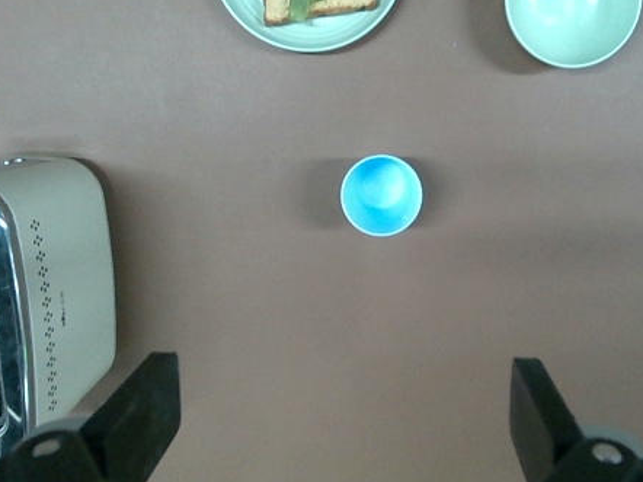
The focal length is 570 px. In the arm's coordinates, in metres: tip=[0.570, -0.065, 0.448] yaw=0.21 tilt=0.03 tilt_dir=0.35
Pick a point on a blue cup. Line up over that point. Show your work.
Blue cup: pixel (381, 190)
Where the gripper would land: (360, 199)
Offset right in the image: about 0.023 m
Offset up in the image: about 0.008 m
Image right, in the arm's axes = (cos(yaw), sin(yaw)) = (cos(0.21), sin(0.21)) = (0.978, 0.208)
Image up, in the arm's axes = (-sin(yaw), cos(yaw)) = (-0.208, 0.978)
Move = offset right * image right + offset up * image up = 0.023 * (0.978, 0.208) + 0.008 * (-0.208, 0.978) = (0.021, 0.013) m
New position = tip + move = (0.570, -0.065) + (0.021, 0.013) = (0.591, -0.052) m
Length of the move = sqrt(0.021^2 + 0.013^2) = 0.025 m
Lined up before the move (within 0.02 m)? 0.025 >= 0.02, so no
